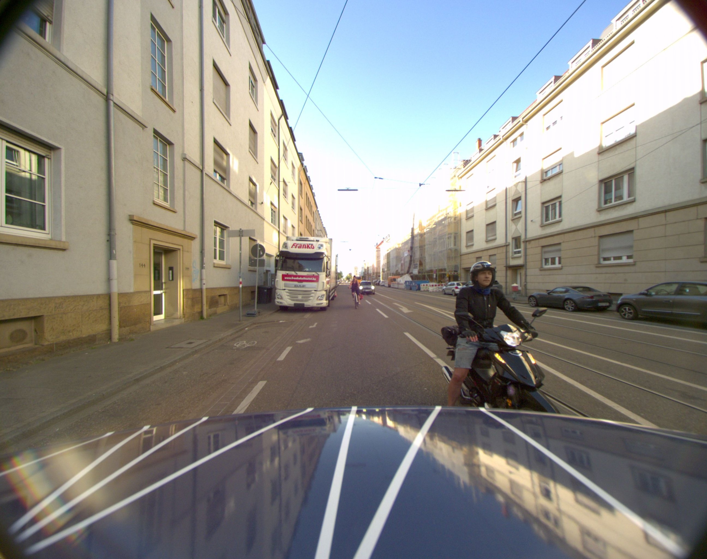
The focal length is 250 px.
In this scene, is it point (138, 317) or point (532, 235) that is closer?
point (138, 317)

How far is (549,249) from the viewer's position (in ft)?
59.1

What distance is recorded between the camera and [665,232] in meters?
11.4

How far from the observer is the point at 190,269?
27.9 ft

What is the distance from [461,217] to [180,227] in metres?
30.5

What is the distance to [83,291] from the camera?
5024 millimetres

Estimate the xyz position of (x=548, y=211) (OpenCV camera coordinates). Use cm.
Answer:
(1545, -564, 1981)

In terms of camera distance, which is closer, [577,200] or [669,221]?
[669,221]

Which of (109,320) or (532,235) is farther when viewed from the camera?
(532,235)

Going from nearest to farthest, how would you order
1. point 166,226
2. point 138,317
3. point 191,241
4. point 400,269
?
1. point 138,317
2. point 166,226
3. point 191,241
4. point 400,269

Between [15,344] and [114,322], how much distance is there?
149 centimetres

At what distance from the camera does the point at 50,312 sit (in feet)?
14.5

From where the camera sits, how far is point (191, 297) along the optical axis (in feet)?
27.9

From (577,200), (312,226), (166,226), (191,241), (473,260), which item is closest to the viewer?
(166,226)

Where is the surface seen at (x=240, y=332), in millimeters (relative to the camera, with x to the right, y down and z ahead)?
(-3543, 1539, 7702)

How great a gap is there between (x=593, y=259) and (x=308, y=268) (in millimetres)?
16625

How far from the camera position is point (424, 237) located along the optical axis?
45.0 meters

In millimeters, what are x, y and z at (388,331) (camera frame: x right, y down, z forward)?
(1070, 1568, 7989)

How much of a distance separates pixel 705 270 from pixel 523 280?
33.8 ft

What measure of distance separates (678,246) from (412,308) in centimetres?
1182

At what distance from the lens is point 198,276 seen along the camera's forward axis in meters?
9.00

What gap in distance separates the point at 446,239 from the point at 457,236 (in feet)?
4.39

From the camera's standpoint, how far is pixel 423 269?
45700mm
